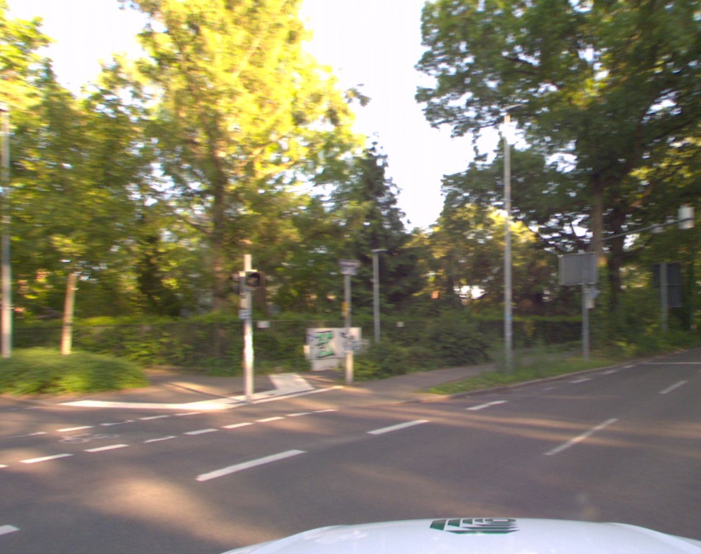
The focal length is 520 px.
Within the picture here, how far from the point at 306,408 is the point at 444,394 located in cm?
343

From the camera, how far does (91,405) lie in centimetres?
1389

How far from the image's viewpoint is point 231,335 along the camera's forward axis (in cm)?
2023

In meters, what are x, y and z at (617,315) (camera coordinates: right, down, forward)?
(13.98, 1.90, 25.10)

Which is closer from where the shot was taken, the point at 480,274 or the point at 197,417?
the point at 197,417

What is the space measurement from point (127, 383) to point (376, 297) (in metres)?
9.32

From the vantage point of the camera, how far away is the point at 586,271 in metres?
19.6

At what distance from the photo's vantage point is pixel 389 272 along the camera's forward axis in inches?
1020

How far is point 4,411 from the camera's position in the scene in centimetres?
1342

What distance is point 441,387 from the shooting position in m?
13.6

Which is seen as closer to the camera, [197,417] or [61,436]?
[61,436]

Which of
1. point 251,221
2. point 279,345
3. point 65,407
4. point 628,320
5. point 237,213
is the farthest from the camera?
point 628,320

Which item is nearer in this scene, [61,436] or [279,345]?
[61,436]

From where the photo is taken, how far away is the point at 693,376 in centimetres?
1404

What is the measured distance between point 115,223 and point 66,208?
3.48ft

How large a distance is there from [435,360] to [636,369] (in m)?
7.81

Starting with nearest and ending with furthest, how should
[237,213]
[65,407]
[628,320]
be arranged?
1. [65,407]
2. [237,213]
3. [628,320]

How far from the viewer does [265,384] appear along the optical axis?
1601 centimetres

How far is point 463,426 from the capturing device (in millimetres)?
8320

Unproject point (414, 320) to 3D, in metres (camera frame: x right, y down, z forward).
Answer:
(3.10, 1.99, 24.22)

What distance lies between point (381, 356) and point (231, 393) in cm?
428

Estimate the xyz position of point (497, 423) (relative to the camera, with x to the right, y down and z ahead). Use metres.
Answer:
(2.50, 2.44, 8.42)

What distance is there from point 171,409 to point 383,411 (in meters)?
4.98
